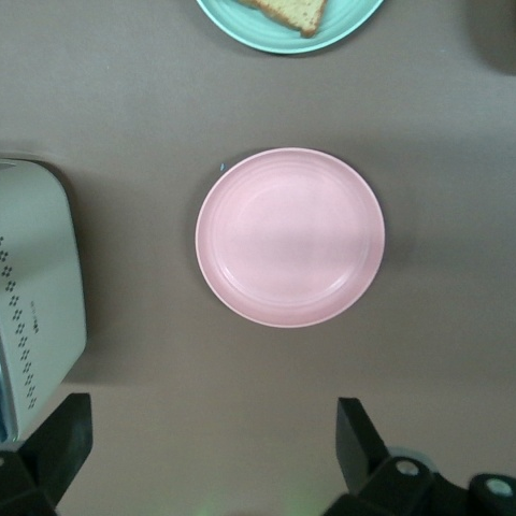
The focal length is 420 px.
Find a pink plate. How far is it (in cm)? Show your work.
Pixel: (288, 237)
Opposite edges: (196, 238), (383, 238)
Apparent size = 383 - 196 = 187 px
Actual size ~ 19.9 cm
Distance = focal length * actual size / apparent size = 420 * 19.9 / 187 = 44.7 cm
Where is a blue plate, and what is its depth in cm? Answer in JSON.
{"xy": [241, 22], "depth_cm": 38.1}
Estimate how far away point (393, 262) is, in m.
0.47
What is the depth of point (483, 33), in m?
0.38
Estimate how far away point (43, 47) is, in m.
0.41
